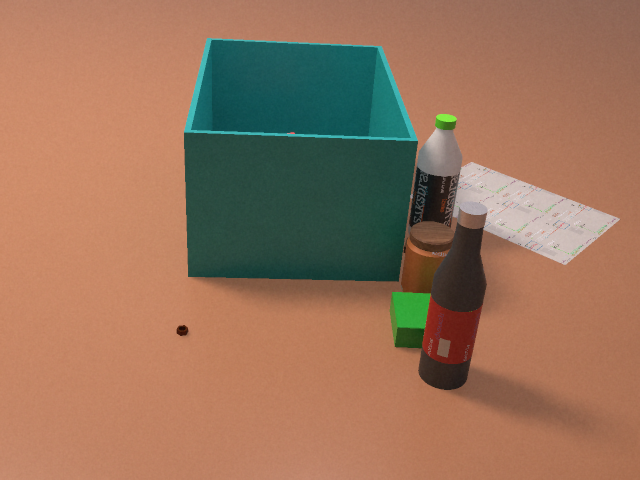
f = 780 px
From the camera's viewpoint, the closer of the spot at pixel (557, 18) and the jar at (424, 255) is the jar at (424, 255).
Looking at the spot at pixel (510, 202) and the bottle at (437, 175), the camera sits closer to the bottle at (437, 175).
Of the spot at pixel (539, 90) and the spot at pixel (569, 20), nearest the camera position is the spot at pixel (539, 90).
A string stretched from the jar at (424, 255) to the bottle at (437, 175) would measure 0.17 m.
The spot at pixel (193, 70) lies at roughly 1.83 m from the camera.
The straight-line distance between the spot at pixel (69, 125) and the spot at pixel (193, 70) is 0.41 m.
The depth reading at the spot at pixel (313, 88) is 1.37 m.
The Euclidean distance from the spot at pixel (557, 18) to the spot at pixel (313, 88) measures 1.38 m.
